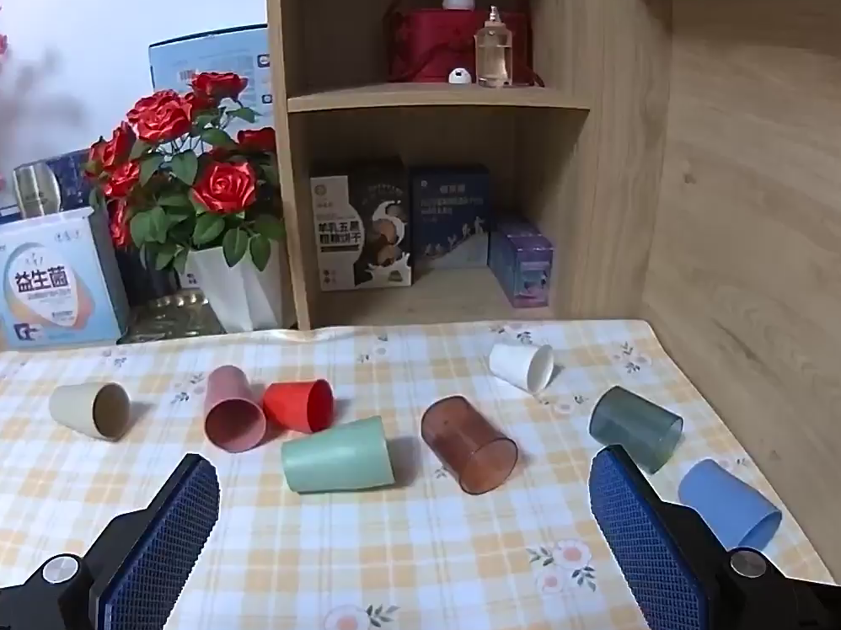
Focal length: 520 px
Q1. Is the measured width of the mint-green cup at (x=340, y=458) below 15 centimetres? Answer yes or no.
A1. Yes.

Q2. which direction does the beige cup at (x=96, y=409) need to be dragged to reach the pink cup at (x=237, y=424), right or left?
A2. Right.

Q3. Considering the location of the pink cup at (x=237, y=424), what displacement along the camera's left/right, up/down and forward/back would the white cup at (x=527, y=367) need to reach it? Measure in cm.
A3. Left 34.9 centimetres; down 6.6 centimetres; back 3.6 centimetres.

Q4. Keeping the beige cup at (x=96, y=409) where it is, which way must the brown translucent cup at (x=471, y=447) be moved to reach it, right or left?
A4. Left.

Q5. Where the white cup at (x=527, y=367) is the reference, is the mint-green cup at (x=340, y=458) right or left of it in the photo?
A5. Left.

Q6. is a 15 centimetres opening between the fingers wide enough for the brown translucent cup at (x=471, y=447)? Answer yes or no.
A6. Yes.

